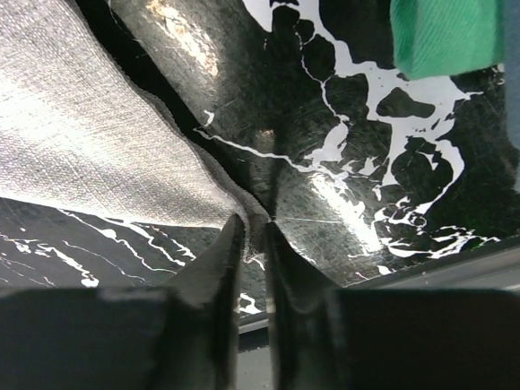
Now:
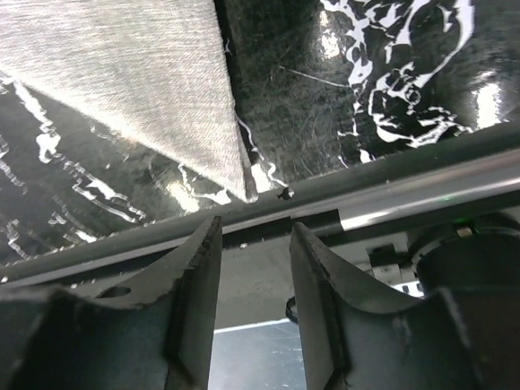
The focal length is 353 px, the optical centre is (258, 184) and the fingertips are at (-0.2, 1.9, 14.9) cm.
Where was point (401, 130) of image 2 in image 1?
[415, 247]
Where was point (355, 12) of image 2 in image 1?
[331, 169]
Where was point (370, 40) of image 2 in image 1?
[355, 187]
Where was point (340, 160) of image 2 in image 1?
[358, 275]
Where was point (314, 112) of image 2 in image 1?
[317, 243]
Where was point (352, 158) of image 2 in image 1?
[371, 272]
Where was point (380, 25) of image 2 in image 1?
[361, 174]
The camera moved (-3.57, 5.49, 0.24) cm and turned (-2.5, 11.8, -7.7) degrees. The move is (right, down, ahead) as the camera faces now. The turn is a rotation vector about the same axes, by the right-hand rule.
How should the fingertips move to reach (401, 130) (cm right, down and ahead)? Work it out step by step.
Same point in image 1: (415, 247)
Lens distortion: small
Corrected for the turn = (415, 247) rotated by (2.5, -11.8, 7.7) degrees = (326, 242)
Disparity in y = 242 - 130 = 112 px
Pixels from centre = 242 - 184 = 58 px
Depth = (focal length · move down - pixels from centre · move ahead) / disparity = (353 · 5.49 - 58 · 0.24) / 112 = (1937.97 - 13.92) / 112 = 1924.05 / 112 = 17.2 cm
Right of the camera = (x - centre x) · depth / focal length = (401 - 258) · 17.2 / 353 = 7.0 cm
Down from the camera = (y - centre y) · depth / focal length = (130 - 184) · 17.2 / 353 = -2.6 cm
From the fingertips = (right, down, depth) - fingertips = (7.0, -2.6, 17.2) - (-0.2, 1.9, 14.9) = (7.2, -4.5, 2.3) cm
Would the fingertips close on that exact spot? no
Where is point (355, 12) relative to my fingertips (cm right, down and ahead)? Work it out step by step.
Same point in image 1: (331, 169)
Lens distortion: small
Corrected for the turn = (331, 169) rotated by (2.5, -11.8, 7.7) degrees = (260, 159)
Disparity in y = 159 - 12 = 147 px
Pixels from centre = 159 - 184 = -25 px
Depth = (focal length · move down - pixels from centre · move ahead) / disparity = (353 · 5.49 - (-25) · 0.24) / 147 = (1937.97 - (-6)) / 147 = 1943.97 / 147 = 13.2 cm
Right of the camera = (x - centre x) · depth / focal length = (355 - 258) · 13.2 / 353 = 3.6 cm
Down from the camera = (y - centre y) · depth / focal length = (12 - 184) · 13.2 / 353 = -6.4 cm
From the fingertips = (right, down, depth) - fingertips = (3.6, -6.4, 13.2) - (-0.2, 1.9, 14.9) = (3.8, -8.3, -1.7) cm
Would the fingertips close on that exact spot? no
